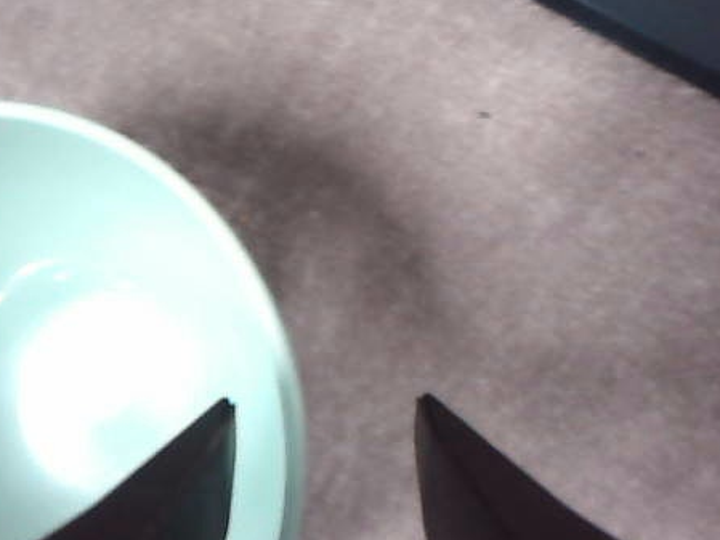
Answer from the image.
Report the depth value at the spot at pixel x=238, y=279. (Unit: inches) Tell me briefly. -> Along the camera's viewing axis, the spot at pixel x=238, y=279 is 4.8 in out.
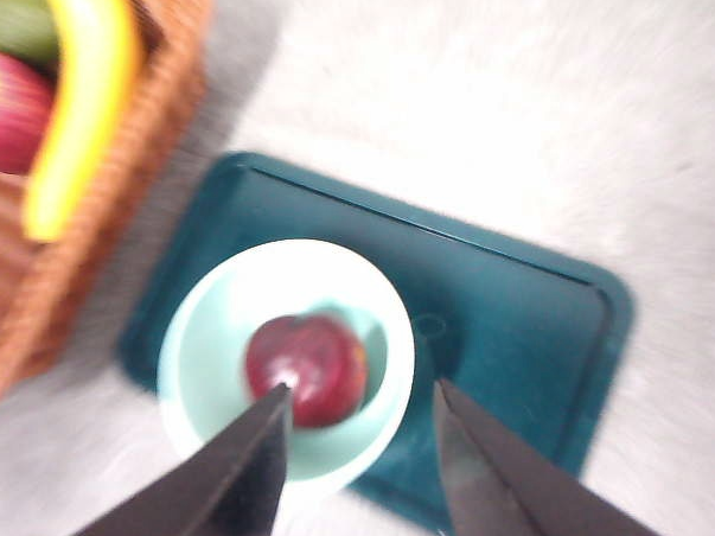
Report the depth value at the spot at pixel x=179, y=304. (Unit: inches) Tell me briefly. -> Along the camera's viewing axis, the spot at pixel x=179, y=304 is 13.0 in out.
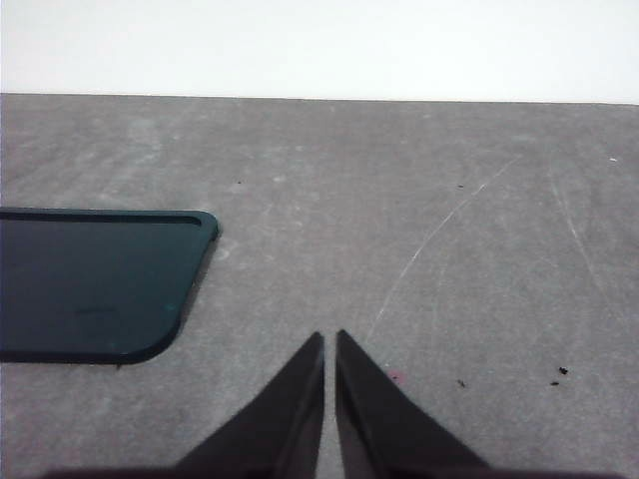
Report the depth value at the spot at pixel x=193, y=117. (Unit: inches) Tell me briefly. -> Along the camera's viewing axis, the spot at pixel x=193, y=117 is 24.0 in out.
